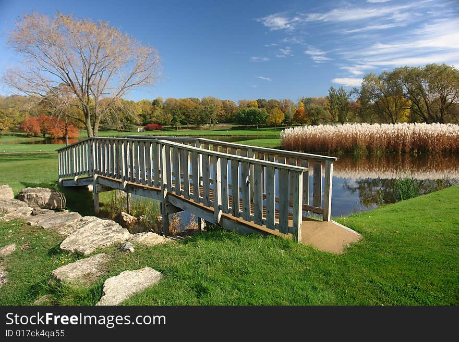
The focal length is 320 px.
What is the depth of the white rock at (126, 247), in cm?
454.1
